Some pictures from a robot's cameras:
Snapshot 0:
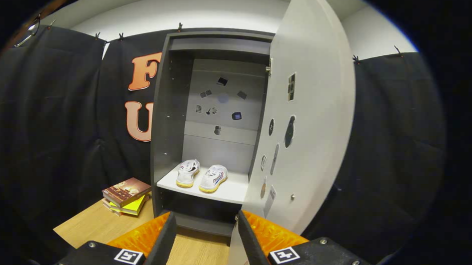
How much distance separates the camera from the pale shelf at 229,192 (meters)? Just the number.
0.559
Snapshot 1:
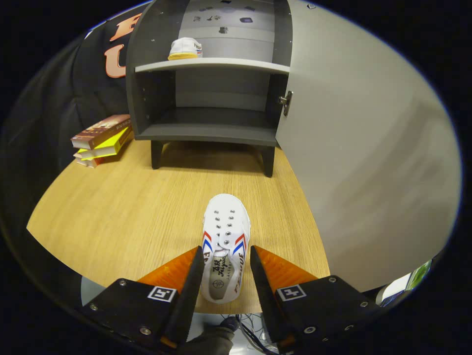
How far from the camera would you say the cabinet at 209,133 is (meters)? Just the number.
0.345
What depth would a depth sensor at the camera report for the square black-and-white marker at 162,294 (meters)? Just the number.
0.056
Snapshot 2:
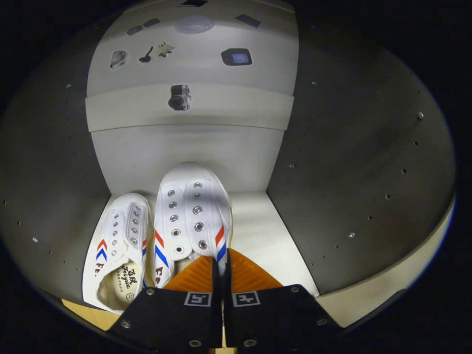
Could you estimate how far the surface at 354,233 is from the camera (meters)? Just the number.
0.125
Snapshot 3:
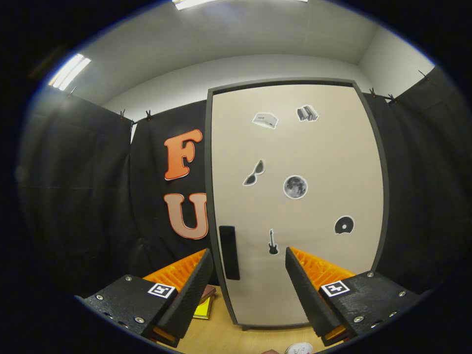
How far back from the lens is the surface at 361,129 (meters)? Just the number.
0.237
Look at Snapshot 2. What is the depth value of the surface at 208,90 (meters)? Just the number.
0.199
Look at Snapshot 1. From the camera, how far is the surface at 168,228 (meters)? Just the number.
0.275
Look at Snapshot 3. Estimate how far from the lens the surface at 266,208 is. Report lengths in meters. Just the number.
0.289
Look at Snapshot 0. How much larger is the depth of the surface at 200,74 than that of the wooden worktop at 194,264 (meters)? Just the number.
0.338
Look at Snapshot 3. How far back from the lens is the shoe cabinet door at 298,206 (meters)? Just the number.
0.272
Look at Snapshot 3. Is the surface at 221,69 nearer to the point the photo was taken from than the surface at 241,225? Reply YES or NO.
NO
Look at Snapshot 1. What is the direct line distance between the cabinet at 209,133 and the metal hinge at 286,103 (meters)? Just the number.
0.185
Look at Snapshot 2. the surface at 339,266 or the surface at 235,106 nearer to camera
surface at 339,266
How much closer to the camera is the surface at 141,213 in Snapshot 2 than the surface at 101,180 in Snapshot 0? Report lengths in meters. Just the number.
0.643
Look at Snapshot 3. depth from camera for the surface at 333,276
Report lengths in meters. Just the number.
0.071
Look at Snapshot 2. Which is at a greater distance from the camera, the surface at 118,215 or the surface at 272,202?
surface at 272,202
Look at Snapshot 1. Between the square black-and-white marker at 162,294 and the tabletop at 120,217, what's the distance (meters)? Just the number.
0.303
